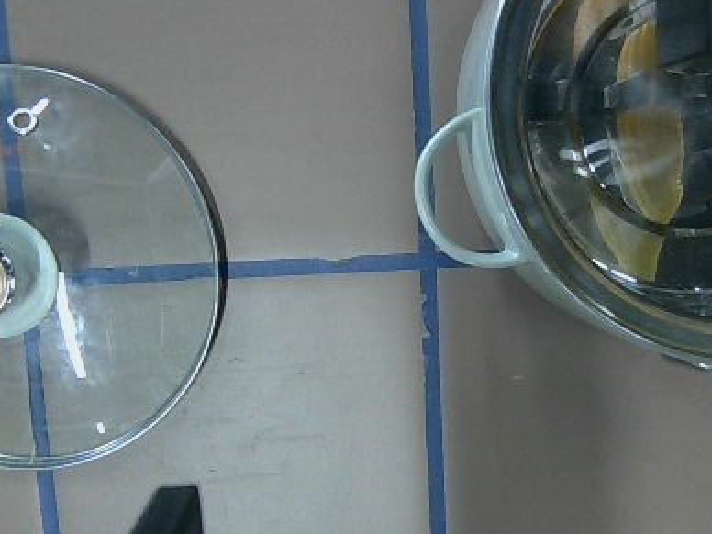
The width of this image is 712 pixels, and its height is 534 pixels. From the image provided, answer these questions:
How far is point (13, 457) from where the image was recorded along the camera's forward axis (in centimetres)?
52.7

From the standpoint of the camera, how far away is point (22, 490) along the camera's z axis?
530 mm

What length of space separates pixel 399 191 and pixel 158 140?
141mm

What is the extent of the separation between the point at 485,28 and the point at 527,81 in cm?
3.7

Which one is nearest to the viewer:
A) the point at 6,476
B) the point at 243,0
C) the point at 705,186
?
the point at 705,186

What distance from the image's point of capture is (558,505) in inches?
20.24

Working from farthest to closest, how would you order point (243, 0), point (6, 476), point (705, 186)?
1. point (6, 476)
2. point (243, 0)
3. point (705, 186)

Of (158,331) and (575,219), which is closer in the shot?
(575,219)

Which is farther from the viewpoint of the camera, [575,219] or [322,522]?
[322,522]

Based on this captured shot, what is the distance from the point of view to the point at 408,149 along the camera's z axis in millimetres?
499

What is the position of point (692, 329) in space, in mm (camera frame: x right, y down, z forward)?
(147, 27, 369)

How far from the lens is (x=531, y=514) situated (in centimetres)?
51.6

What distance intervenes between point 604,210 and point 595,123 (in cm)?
4.6

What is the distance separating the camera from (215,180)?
1.661 feet

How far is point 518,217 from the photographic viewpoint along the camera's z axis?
1.202 feet

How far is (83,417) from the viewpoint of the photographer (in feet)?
1.718

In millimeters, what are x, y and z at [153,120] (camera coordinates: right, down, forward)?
(-117, -84, 504)

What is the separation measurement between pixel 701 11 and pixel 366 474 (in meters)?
0.341

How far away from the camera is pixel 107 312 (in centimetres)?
51.6

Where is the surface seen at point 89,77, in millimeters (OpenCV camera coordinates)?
(-153, -108, 504)

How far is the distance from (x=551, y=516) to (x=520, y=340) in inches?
4.39

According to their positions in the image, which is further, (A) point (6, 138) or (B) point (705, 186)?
(A) point (6, 138)

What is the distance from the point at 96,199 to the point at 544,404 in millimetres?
291
